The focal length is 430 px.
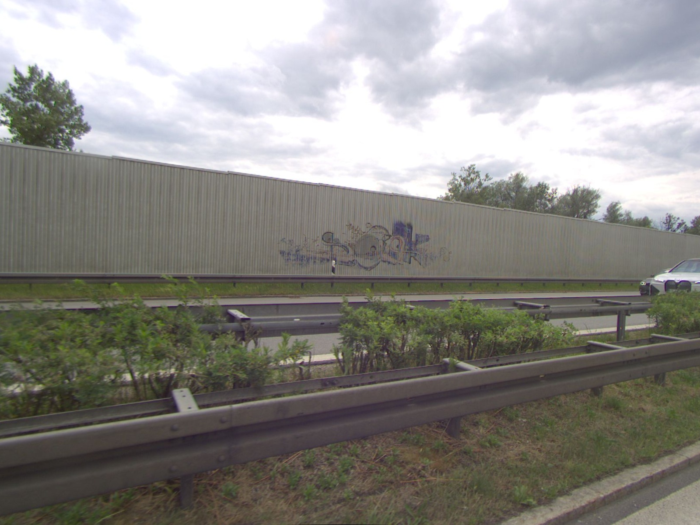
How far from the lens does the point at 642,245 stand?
113 feet

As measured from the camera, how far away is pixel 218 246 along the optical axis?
16656 mm

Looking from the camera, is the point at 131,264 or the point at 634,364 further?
the point at 131,264

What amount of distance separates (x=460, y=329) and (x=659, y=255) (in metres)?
40.3

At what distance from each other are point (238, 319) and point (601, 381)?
10.6 ft

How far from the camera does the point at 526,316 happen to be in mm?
4630

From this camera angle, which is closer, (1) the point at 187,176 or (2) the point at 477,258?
(1) the point at 187,176

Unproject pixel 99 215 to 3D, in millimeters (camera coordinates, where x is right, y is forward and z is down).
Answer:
(-8547, 14554, -1558)

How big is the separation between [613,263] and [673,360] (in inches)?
1259

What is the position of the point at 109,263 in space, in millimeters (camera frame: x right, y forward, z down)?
(-8308, 14738, 34)

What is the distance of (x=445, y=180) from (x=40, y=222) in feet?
219

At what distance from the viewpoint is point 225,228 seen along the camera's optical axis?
16774mm

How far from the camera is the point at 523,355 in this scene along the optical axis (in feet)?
13.2

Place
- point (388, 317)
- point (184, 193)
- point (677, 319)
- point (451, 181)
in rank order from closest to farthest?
point (388, 317) < point (677, 319) < point (184, 193) < point (451, 181)

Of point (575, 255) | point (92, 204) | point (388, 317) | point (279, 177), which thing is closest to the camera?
point (388, 317)

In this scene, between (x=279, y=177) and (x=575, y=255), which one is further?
(x=575, y=255)

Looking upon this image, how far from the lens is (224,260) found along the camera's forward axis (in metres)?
16.8

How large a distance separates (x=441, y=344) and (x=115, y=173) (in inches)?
568

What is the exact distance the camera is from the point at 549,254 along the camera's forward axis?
2790 centimetres

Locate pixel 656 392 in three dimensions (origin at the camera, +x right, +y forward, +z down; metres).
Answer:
(3.28, 4.67, 1.34)

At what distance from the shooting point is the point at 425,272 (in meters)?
22.4

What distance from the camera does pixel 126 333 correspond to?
295 centimetres

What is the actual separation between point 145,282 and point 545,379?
1347cm
